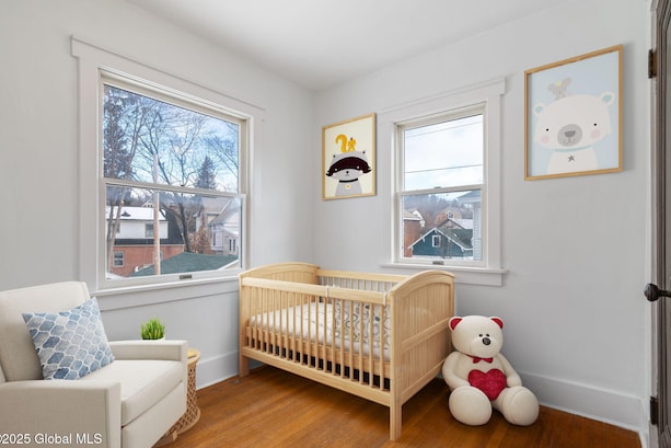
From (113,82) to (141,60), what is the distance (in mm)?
226

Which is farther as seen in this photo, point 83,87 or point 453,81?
point 453,81

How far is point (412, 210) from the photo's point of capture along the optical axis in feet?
9.86

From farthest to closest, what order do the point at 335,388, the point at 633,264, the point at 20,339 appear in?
the point at 335,388 > the point at 633,264 > the point at 20,339

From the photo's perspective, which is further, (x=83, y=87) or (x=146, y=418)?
(x=83, y=87)

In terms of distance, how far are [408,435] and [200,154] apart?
7.67 ft

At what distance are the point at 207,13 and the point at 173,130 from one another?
31.8 inches

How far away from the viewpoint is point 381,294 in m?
2.04

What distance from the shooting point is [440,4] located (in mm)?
2263

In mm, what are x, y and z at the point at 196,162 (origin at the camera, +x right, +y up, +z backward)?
(-1039, 458, -2736)

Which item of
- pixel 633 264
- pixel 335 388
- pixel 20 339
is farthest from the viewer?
pixel 335 388

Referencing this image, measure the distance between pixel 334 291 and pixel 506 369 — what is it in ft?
3.86

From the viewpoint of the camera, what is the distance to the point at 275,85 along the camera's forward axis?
323 cm

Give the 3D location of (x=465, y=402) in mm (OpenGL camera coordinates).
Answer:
(737, -1008, -2039)

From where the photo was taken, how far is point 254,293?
276cm

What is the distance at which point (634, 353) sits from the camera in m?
2.02

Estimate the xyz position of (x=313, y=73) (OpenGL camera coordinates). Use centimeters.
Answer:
(-19, 133, -322)

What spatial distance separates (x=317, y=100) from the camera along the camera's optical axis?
141 inches

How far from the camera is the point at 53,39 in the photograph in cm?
201

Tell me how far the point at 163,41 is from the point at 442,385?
3.08 metres

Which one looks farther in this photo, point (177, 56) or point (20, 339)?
point (177, 56)

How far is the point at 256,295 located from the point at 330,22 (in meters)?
2.00

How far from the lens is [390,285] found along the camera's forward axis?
9.56 feet
